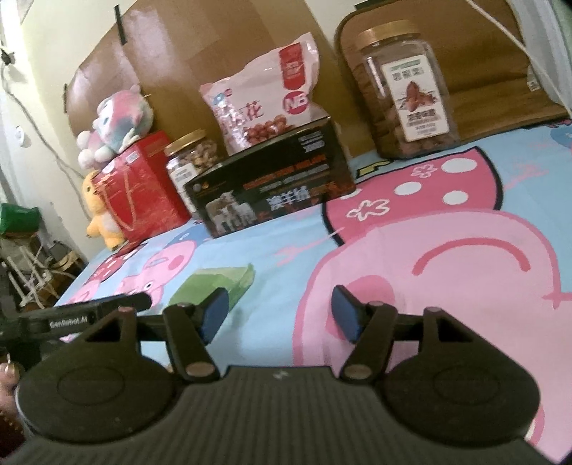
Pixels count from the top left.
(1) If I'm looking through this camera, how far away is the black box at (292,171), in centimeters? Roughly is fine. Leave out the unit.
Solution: 29
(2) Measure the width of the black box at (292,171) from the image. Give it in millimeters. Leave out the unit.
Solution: 87
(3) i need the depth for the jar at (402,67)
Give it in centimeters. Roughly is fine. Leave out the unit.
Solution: 24
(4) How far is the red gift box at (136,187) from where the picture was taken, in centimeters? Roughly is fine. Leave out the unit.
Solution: 48
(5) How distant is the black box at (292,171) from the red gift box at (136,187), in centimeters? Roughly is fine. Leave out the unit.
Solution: 36
